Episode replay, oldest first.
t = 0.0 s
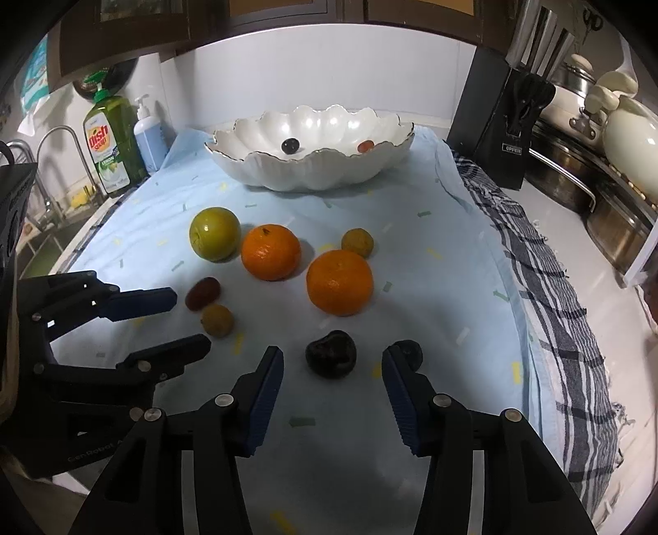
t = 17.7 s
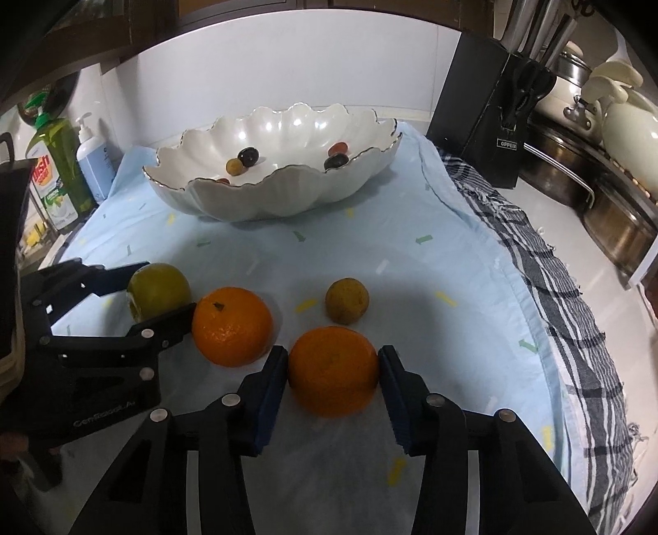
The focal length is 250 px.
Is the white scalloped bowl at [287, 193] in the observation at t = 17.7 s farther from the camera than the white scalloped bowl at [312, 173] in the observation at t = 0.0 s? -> no
